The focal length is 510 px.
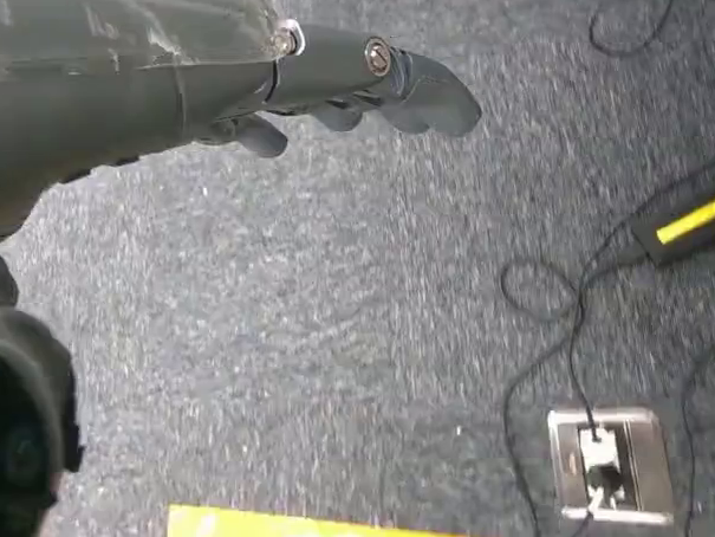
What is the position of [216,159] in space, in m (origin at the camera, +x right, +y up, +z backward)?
(-0.237, 0.184, -0.848)

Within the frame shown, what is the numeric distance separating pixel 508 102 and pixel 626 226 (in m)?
0.214

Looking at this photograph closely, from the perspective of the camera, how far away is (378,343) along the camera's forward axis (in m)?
0.664

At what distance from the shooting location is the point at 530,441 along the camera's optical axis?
0.565m

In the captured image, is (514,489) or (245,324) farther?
(245,324)

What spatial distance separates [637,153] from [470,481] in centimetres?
42.0

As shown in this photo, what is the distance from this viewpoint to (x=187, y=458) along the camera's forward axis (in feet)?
2.491

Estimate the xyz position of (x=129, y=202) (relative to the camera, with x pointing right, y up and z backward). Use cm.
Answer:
(-42.2, 12.1, -92.7)

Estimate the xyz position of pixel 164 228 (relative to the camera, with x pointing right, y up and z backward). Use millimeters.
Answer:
(-337, 69, -877)

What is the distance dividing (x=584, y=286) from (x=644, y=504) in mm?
228

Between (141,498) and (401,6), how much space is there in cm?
84.5

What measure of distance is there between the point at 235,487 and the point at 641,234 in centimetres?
61.2

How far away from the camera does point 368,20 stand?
764 mm

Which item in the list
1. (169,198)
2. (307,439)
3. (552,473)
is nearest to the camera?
(552,473)

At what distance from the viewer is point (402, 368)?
64.5 cm

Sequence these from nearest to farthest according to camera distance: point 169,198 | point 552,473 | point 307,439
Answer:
point 552,473, point 307,439, point 169,198

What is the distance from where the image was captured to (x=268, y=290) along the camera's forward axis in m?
0.758

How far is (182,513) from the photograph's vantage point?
29.08 inches

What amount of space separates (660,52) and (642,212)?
191 mm

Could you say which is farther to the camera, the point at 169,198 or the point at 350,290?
the point at 169,198

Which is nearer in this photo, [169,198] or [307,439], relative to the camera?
[307,439]

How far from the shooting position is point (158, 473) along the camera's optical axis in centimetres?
77.4

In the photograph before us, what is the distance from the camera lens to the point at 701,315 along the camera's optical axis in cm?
51.9
